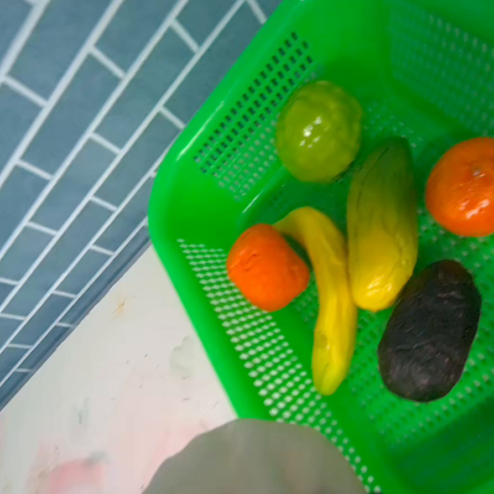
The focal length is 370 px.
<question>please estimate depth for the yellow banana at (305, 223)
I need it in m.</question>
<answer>That's 0.321 m.</answer>
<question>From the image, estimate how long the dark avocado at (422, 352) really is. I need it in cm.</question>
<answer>About 9.0 cm, I think.</answer>
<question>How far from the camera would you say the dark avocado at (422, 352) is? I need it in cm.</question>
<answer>Around 23.2 cm.</answer>
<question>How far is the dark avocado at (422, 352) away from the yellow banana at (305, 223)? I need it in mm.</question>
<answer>Approximately 140 mm.</answer>
